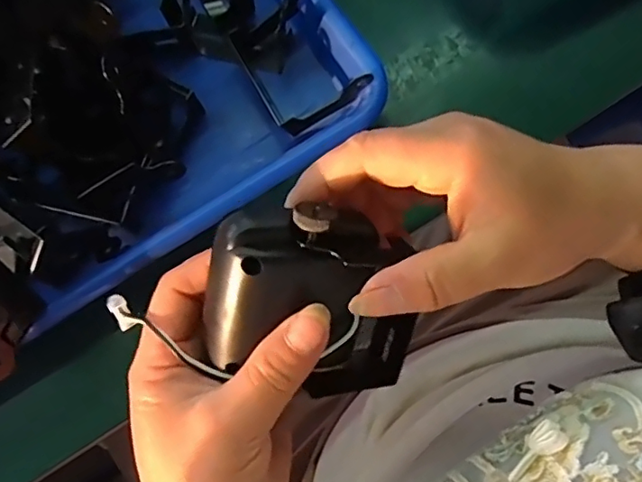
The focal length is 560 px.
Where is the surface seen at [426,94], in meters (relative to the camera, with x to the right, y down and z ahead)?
(0.060, -0.084, 0.320)

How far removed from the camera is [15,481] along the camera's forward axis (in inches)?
26.26

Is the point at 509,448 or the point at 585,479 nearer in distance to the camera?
the point at 585,479

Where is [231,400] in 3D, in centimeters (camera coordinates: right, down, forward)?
(-3.2, 5.7, 20.0)

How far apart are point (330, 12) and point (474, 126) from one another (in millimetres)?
138

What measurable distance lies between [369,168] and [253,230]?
0.049 meters

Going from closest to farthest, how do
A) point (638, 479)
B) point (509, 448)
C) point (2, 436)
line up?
point (638, 479)
point (509, 448)
point (2, 436)

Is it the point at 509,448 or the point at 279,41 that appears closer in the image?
the point at 509,448

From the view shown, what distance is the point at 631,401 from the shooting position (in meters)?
0.216

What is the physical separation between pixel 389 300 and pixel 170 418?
3.63 inches

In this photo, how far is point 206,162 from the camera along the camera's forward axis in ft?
1.031

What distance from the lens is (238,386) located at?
201 millimetres

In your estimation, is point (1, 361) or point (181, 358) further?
point (1, 361)

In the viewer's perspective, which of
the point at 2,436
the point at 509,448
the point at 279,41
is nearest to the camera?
the point at 509,448

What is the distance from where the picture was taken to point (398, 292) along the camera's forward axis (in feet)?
0.660

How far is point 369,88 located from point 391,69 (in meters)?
0.042

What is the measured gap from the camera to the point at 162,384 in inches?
8.49

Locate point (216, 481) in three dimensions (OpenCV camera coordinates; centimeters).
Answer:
(-3.6, 8.4, 19.7)

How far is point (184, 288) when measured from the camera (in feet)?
0.743

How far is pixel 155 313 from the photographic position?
225 millimetres

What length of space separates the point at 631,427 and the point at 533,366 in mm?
138

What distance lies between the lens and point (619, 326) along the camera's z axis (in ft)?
0.812

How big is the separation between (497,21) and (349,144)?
0.196m
